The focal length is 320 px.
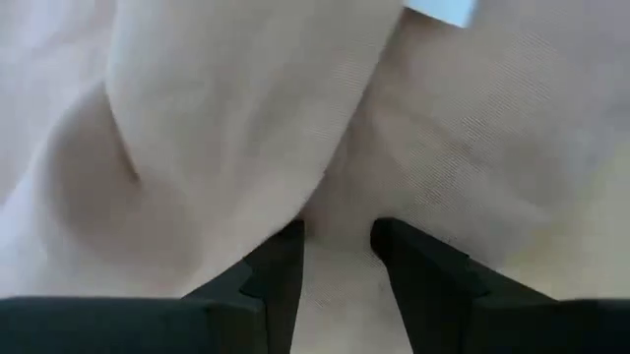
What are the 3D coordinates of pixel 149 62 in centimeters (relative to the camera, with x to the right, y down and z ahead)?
(-5.1, -3.6, 9.6)

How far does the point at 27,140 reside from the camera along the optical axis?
0.115 metres

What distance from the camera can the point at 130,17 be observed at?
9.5 centimetres

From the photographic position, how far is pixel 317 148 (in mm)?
98

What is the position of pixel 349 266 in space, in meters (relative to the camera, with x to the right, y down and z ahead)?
(0.011, 0.030, 0.109)

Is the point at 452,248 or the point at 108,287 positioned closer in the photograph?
the point at 452,248

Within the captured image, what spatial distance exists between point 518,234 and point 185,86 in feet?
0.365

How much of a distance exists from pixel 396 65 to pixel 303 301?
3.30 inches

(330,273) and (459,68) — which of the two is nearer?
(459,68)

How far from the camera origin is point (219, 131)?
0.100 meters

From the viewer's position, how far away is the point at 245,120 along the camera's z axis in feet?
0.319

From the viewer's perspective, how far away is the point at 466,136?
92mm

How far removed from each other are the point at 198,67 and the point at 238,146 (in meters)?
0.026

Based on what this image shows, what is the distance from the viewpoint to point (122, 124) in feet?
0.338

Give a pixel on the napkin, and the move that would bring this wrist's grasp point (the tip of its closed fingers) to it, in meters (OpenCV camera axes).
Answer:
(335, 212), offset (-0.004, -0.008, -0.005)

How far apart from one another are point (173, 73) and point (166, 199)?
0.042 m

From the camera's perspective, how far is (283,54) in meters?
0.091
